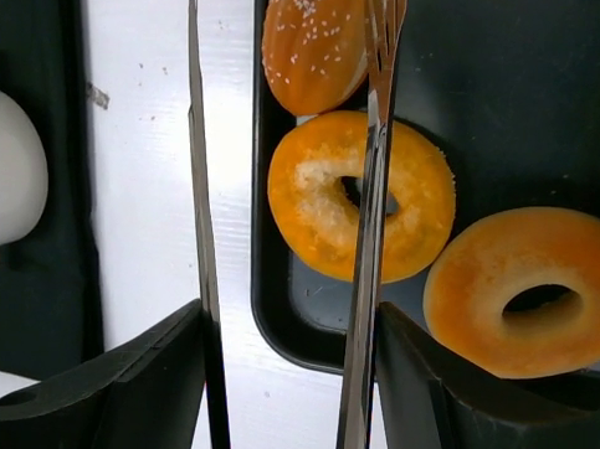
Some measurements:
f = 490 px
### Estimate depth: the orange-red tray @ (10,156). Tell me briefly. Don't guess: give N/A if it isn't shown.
N/A

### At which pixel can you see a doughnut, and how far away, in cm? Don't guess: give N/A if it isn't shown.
(424,208), 22.8 cm

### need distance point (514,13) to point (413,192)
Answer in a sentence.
Measured point to point, point (514,13) and point (413,192) are 9.8 cm apart.

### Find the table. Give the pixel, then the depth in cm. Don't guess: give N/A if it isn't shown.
(138,78), 31.0 cm

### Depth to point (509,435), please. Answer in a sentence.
As far as I can tell, point (509,435) is 4.6 cm from the camera.

